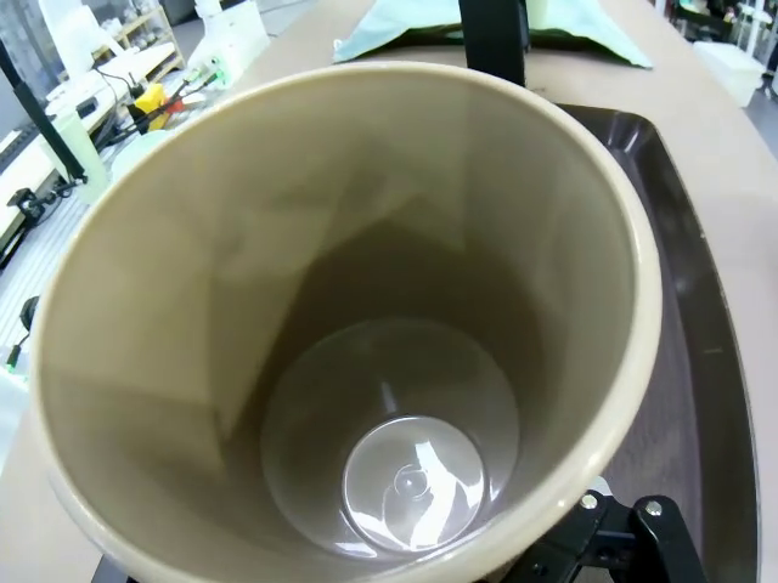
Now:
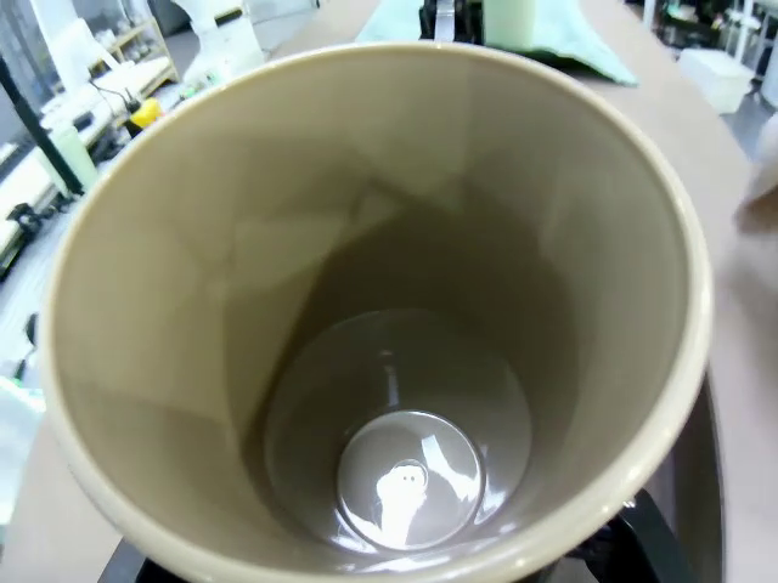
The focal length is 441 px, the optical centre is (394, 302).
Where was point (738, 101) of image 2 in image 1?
[750, 96]
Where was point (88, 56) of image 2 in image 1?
[92, 43]
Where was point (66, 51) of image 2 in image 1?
[70, 39]
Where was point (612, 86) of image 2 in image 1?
[627, 68]
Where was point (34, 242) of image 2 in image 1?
[35, 227]
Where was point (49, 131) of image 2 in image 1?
[52, 118]
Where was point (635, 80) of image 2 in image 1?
[650, 64]
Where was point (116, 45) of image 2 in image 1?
[122, 33]
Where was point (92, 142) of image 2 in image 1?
[95, 127]
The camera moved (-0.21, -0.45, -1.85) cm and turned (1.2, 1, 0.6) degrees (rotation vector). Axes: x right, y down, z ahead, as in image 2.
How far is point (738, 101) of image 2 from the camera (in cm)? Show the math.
Match in image 1: (750, 96)
Lens distortion: too large to triangulate
Depth: about 179.4 cm
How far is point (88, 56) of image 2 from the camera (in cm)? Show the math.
Match in image 1: (92, 43)
Lens distortion: too large to triangulate
Depth: about 77.0 cm
